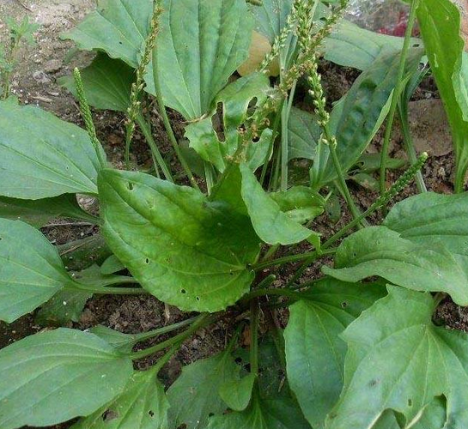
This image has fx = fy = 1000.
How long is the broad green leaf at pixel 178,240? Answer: 4.8 inches
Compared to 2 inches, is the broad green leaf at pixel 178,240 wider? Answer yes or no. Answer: yes
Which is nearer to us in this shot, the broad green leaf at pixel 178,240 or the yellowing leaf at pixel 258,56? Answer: the broad green leaf
